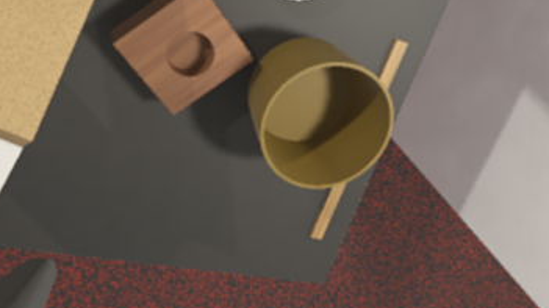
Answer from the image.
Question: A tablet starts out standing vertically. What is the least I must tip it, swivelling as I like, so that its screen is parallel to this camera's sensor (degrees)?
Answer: 59

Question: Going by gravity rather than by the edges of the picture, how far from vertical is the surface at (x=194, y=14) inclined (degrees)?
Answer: 90

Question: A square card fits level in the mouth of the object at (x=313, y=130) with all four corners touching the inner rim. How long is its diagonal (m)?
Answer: 0.098

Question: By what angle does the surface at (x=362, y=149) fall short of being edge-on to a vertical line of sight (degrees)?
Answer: 4

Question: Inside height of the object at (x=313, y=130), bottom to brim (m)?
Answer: 0.068

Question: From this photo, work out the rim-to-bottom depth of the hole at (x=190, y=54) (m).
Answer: 0.015

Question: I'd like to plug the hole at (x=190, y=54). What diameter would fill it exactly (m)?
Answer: 0.035

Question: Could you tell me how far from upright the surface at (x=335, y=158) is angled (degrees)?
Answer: 4

